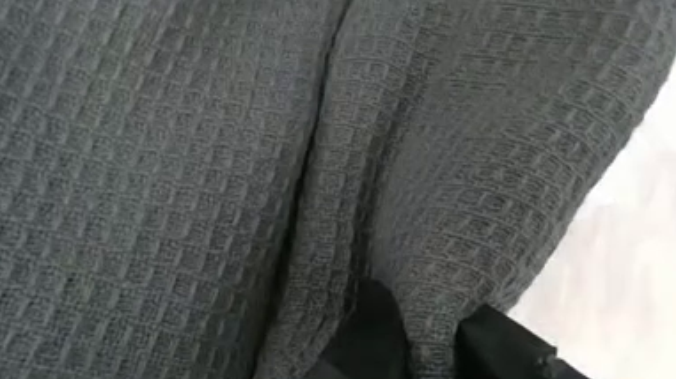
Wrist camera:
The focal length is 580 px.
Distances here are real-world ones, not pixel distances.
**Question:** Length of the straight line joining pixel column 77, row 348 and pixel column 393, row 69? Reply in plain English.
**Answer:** Straight-line distance, pixel column 77, row 348 to pixel column 393, row 69: 3 in.

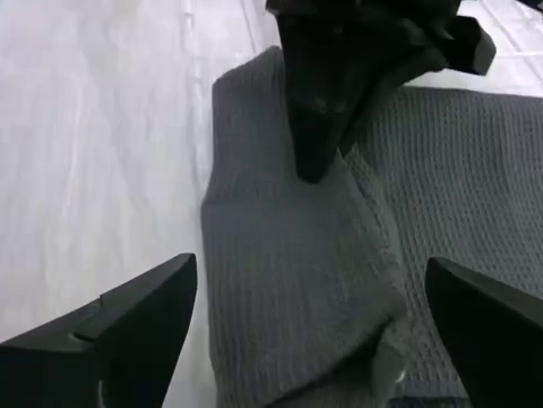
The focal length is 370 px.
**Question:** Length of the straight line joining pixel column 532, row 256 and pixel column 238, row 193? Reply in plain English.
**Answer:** Straight-line distance, pixel column 532, row 256 to pixel column 238, row 193: 6 in.

